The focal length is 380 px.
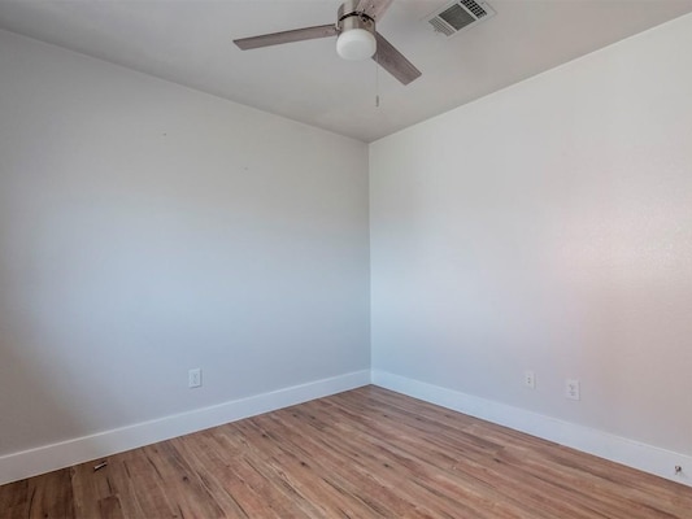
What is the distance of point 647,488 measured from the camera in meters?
1.92

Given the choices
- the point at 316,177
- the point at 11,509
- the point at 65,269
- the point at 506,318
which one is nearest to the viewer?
the point at 11,509

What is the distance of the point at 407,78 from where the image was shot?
1863mm

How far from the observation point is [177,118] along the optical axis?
8.54ft

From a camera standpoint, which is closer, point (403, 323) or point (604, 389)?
point (604, 389)

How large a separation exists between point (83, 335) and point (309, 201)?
6.21 ft

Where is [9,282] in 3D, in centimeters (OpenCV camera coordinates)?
(-178, 12, 202)

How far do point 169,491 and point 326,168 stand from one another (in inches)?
103

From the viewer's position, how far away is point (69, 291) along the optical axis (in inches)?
86.1

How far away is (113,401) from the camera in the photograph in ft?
7.62

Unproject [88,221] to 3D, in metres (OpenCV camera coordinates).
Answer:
(-1.53, -0.23, 2.26)

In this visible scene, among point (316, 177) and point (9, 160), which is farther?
point (316, 177)

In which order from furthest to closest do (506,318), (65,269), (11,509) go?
1. (506,318)
2. (65,269)
3. (11,509)

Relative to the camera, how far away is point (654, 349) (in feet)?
6.76

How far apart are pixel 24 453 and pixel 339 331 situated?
7.38ft

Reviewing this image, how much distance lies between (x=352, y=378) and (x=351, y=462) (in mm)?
1386

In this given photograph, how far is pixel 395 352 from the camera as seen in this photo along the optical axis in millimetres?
3510

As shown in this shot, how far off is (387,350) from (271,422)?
127 centimetres

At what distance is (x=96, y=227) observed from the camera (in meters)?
2.29

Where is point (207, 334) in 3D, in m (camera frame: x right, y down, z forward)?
(-0.99, 0.53, 2.71)

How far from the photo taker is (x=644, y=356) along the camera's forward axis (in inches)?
82.5

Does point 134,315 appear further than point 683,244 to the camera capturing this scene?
Yes

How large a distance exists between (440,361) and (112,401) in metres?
2.33
